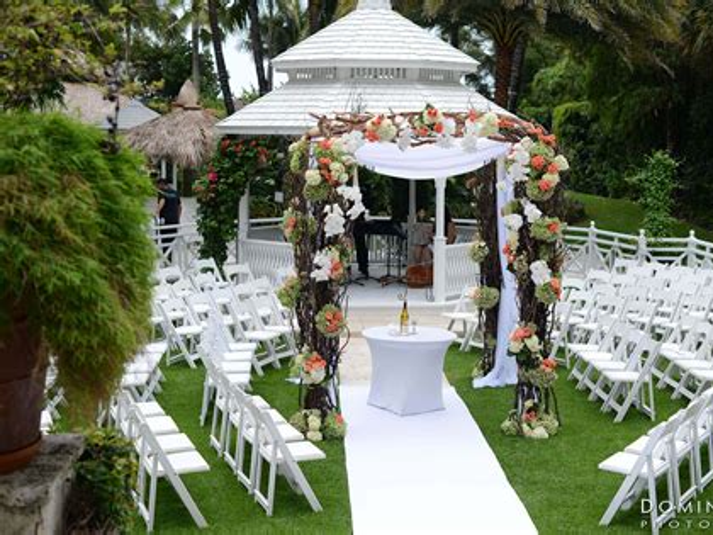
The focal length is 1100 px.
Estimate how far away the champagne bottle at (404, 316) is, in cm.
1148.4
